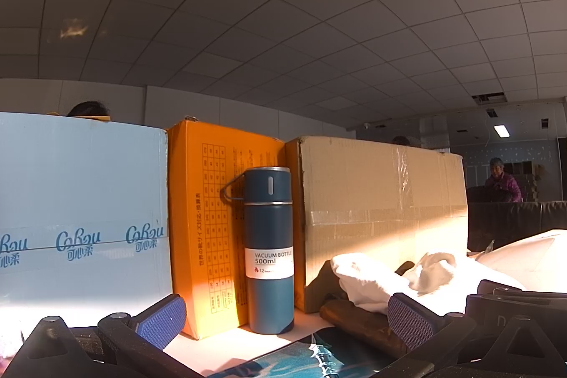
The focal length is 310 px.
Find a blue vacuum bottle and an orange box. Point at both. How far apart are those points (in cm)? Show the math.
Blue vacuum bottle: pixel (269, 250), depth: about 40.2 cm
Orange box: pixel (208, 225), depth: about 40.1 cm
Offset across the image: about 8.7 cm
Depth offset = 40.2 - 40.1 = 0.1 cm
Distance = sqrt(offset across the image^2 + depth offset^2) = sqrt(8.7^2 + 0.1^2) = 8.7 cm
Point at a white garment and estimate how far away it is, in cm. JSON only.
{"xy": [375, 275], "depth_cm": 40.0}
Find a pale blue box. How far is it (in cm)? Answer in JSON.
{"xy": [58, 209], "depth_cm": 26.0}
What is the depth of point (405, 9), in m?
2.202
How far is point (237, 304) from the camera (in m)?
0.434
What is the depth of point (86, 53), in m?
2.503
